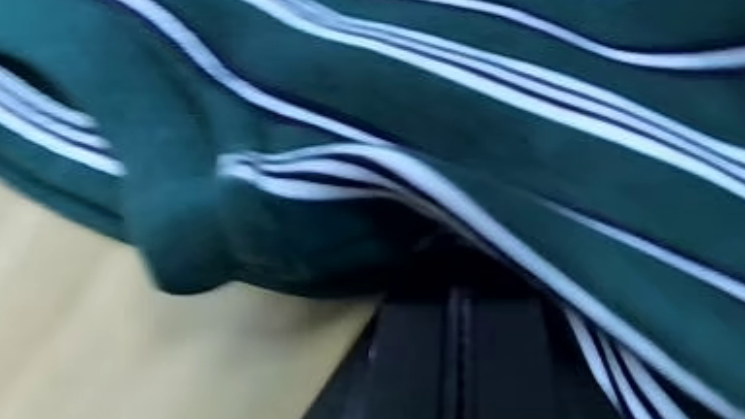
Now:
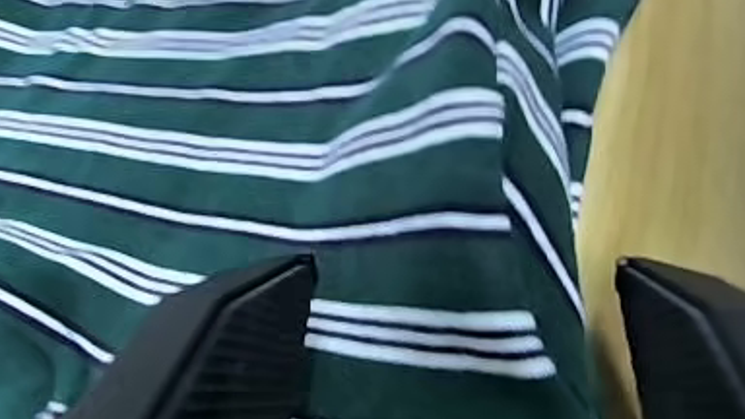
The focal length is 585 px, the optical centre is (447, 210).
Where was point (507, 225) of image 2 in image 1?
moved
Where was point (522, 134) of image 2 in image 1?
moved
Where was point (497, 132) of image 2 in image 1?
moved
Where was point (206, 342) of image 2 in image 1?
on the gripper
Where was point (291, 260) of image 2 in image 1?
on the gripper
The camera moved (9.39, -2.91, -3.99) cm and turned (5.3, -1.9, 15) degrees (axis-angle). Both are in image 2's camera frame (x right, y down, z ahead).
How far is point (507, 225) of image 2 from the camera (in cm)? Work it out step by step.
Same point in image 1: it moved, so can't triangulate
Depth by eye ≈ 9.9 cm
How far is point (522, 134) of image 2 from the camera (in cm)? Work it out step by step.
Same point in image 1: it moved, so can't triangulate
Depth by eye ≈ 11.0 cm
